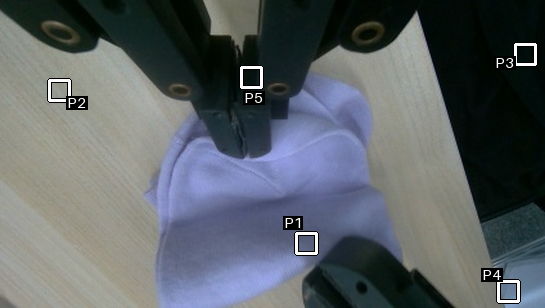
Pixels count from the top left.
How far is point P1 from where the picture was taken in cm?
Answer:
9.5
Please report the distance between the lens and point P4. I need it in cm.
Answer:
90.2
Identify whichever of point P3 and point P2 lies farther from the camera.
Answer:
point P3
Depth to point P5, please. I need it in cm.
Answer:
6.9
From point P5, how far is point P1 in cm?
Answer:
5.8
